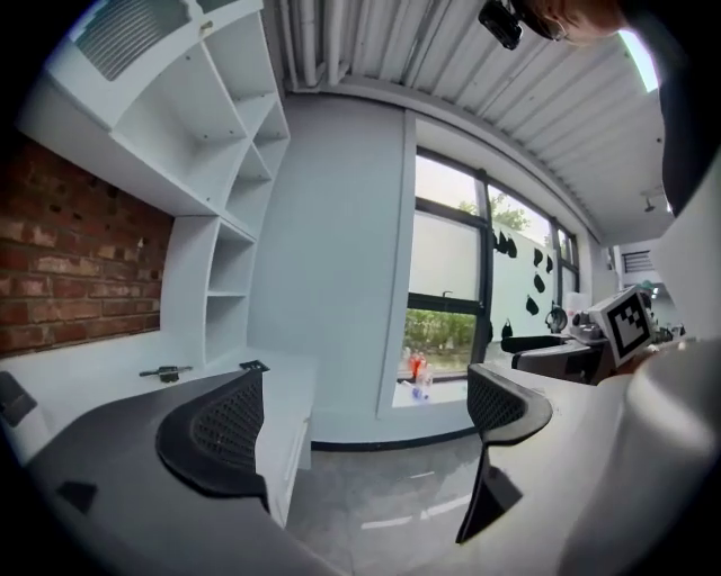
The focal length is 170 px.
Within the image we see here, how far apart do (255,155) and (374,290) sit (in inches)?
34.09

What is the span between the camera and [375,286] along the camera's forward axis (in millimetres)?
953

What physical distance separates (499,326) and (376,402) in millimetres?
1448

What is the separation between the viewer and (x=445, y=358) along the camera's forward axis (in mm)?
1381

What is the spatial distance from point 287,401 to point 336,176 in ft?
3.72

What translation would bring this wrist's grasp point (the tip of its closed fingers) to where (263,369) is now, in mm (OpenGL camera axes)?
(-364, -231, -399)

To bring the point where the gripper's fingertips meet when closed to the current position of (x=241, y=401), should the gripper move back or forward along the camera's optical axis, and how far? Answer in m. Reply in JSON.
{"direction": "back", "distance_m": 0.039}

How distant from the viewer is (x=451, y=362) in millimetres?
1389

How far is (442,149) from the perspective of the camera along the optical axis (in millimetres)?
1341

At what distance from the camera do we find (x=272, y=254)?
833 mm

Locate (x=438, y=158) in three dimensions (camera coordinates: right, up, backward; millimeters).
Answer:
(745, 1328, -1411)

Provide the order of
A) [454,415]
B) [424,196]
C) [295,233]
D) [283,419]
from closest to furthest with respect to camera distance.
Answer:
[283,419] → [295,233] → [454,415] → [424,196]

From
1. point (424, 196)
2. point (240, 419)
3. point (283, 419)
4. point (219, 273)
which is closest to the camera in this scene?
point (240, 419)

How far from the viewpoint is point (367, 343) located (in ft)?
3.05

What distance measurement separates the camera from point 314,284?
878mm

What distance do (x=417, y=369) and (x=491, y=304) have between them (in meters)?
0.93

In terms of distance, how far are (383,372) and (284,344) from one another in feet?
1.91

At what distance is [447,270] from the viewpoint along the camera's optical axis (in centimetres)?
138.6

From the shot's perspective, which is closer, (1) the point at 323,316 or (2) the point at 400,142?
(1) the point at 323,316

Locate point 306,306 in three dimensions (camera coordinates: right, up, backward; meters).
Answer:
(-0.306, -0.098, -0.864)

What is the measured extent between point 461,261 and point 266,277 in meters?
1.52

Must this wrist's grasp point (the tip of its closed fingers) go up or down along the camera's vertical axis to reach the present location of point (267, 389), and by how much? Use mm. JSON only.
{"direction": "down", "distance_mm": 249}

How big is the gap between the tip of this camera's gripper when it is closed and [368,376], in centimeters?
93.6

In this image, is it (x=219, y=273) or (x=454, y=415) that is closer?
(x=219, y=273)

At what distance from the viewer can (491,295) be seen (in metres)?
1.39

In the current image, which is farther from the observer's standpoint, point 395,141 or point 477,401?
point 395,141

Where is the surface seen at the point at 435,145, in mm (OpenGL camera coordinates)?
(686, 1404, -1319)
